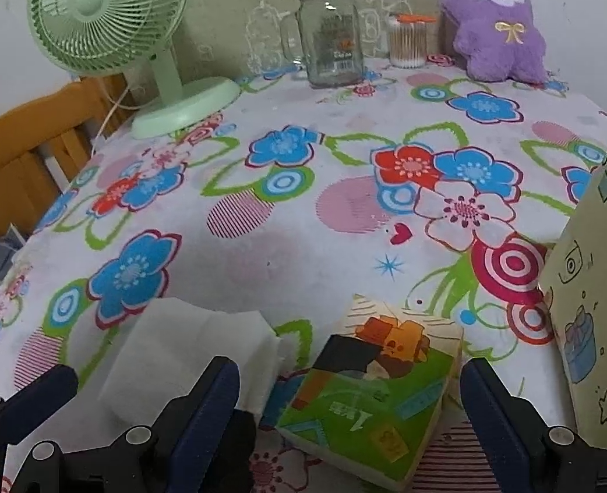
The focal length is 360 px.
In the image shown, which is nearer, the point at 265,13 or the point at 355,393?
the point at 355,393

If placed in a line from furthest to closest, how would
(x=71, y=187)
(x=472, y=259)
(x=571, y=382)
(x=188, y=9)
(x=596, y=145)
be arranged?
(x=188, y=9), (x=71, y=187), (x=596, y=145), (x=472, y=259), (x=571, y=382)

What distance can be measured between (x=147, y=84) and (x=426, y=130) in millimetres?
513

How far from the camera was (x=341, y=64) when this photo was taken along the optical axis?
405 mm

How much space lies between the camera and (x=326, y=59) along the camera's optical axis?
0.40 m

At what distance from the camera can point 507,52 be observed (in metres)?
0.36

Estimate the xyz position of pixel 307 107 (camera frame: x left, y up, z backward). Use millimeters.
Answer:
(-2, 161, -397)

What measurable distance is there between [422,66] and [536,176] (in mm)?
307

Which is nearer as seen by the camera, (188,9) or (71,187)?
(71,187)

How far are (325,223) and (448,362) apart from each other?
0.13 meters

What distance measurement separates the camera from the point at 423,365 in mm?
126

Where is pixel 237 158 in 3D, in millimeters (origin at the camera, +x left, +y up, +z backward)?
(64, 85, -335)

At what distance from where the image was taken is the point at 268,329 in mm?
160

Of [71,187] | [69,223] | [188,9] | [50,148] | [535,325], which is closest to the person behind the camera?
[535,325]

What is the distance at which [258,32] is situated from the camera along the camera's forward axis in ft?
1.68

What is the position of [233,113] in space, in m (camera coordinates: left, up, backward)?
(0.093, 0.170, -0.433)

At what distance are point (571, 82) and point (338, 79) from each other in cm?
47.1

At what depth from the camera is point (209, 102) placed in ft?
1.49

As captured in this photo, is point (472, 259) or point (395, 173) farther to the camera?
point (395, 173)

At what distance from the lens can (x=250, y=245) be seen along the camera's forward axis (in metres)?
0.24

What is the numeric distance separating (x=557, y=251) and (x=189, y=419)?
6.29 inches

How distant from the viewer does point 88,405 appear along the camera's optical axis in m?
0.17

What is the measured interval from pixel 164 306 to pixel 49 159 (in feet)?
2.43
